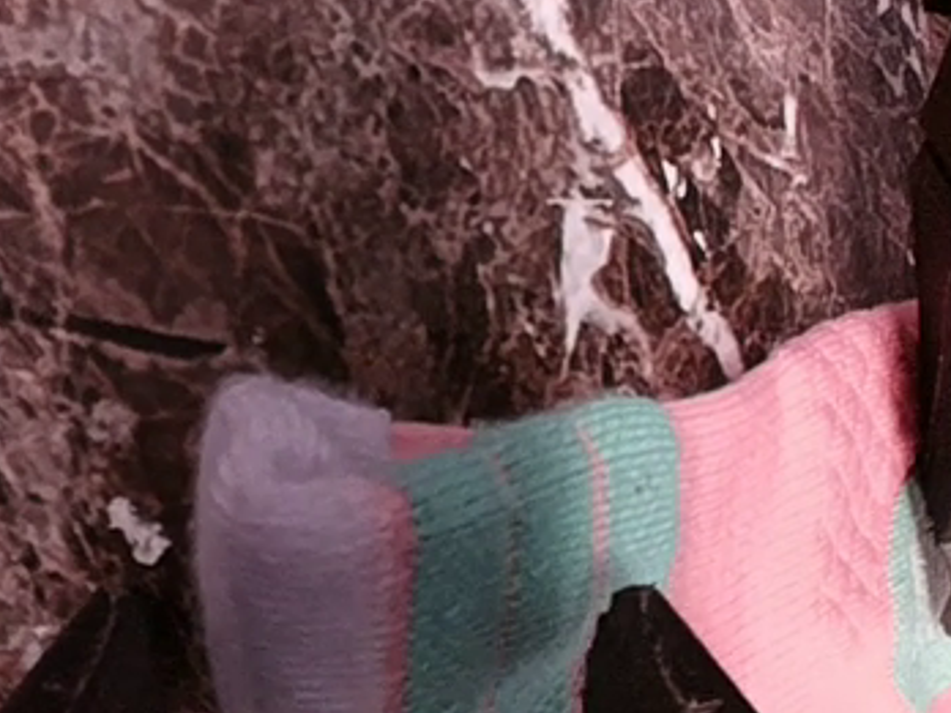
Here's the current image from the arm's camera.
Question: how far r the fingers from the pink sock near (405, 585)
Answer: 0.006 meters

